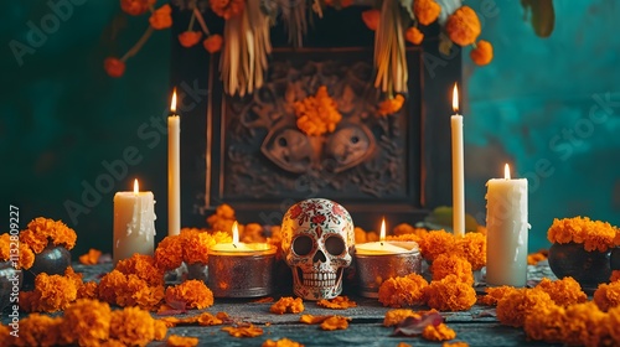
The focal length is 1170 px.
Say the depth of the wooden frame seen at (273, 207). Answer: Around 207 cm
Distance of the decorated skull seen at (318, 247) from the lens? Answer: Around 147 cm
farther from camera: pixel (599, 138) or the tall white candle seen at (458, 169)? Answer: Pixel (599, 138)
Tell me the distance between the camera and the votive candle in metal holder seen at (241, 270). Answer: Around 149 cm
Looking at this photo, what's the depth of pixel (422, 101)? Answer: Around 206 cm
How far from the camera would you say pixel (141, 68) is? Answer: Around 233 cm
What depth would a depth sensor at the camera report for pixel (277, 17)? Answer: Around 208 cm
